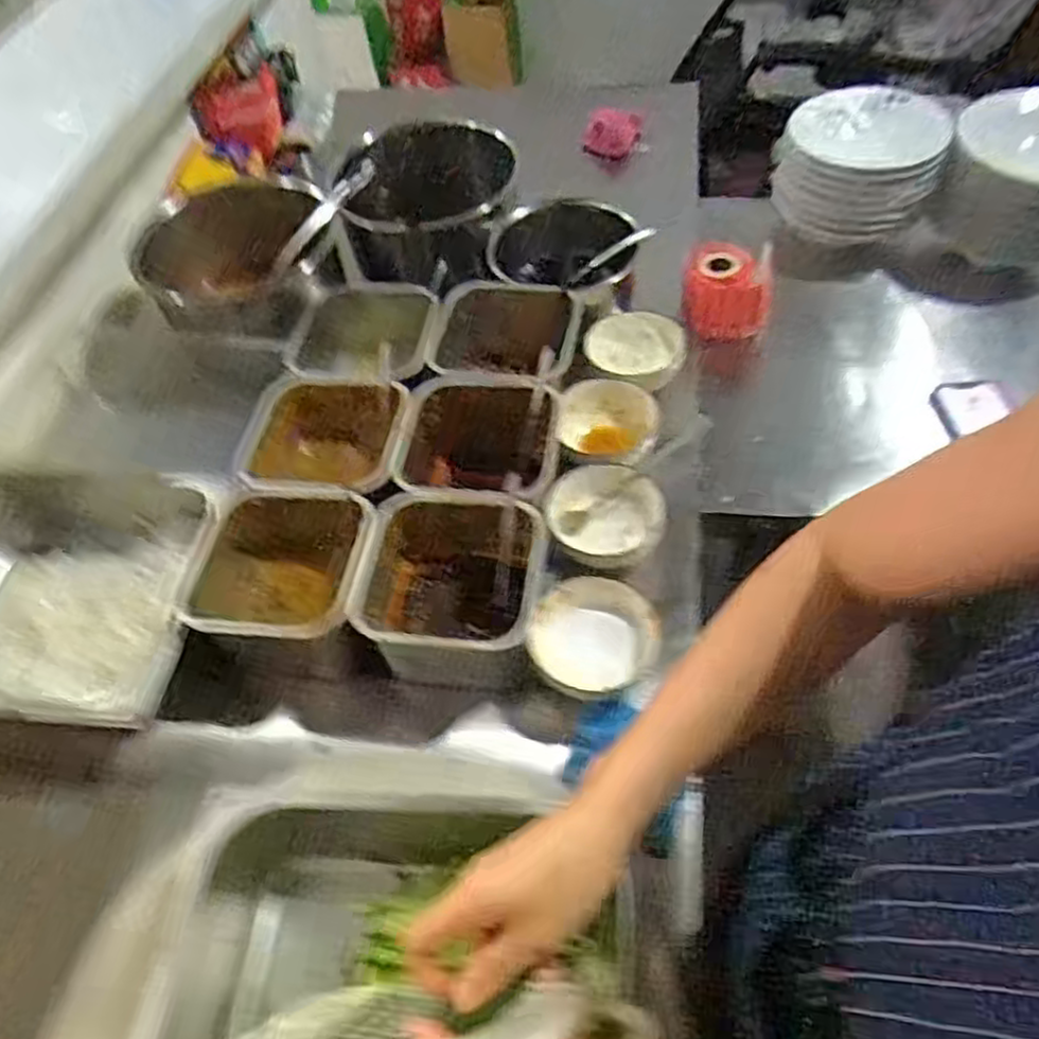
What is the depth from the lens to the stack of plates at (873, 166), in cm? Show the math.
Edge pixels: (773, 155), (947, 155)
Real size across the view: about 22.9 cm
Size in pixels = 947 - 773 = 174 px
Focal length: about 800 px
Distance = focal length * real size / size in pixels = 800 * 22.9 / 174 = 105.3 cm
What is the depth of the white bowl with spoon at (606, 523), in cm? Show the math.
Edge pixels: (544, 515), (666, 515)
Real size across the view: about 12.5 cm
Size in pixels = 666 - 544 = 122 px
Distance = focal length * real size / size in pixels = 800 * 12.5 / 122 = 82.0 cm
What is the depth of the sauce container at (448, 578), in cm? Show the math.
Edge pixels: (352, 590), (539, 589)
Real size across the view: about 17.5 cm
Size in pixels = sqrt((539 - 352)^2 + (590 - 589)^2) = 187 px
Distance = focal length * real size / size in pixels = 800 * 17.5 / 187 = 74.9 cm
